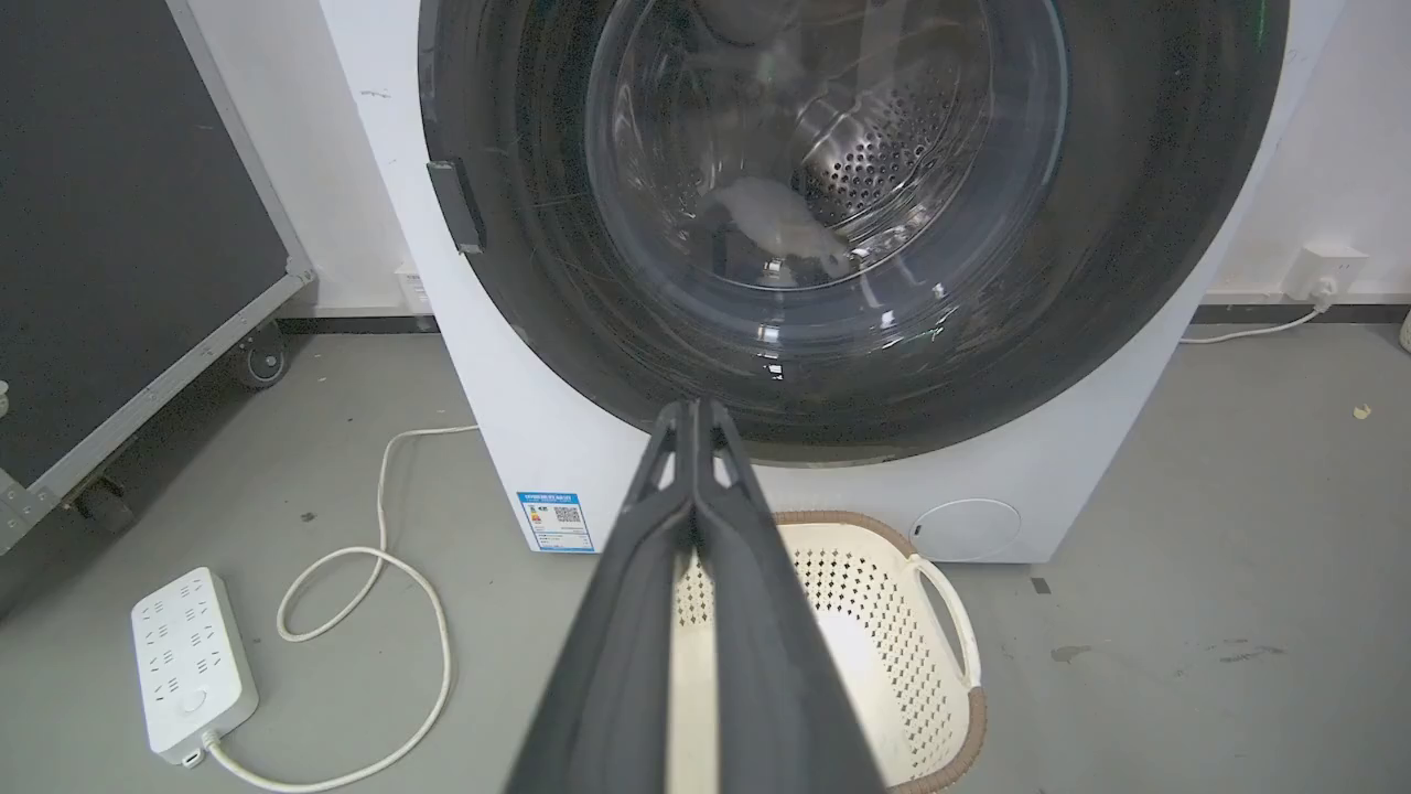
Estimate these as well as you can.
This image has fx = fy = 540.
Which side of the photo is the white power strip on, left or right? left
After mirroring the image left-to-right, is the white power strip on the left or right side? right
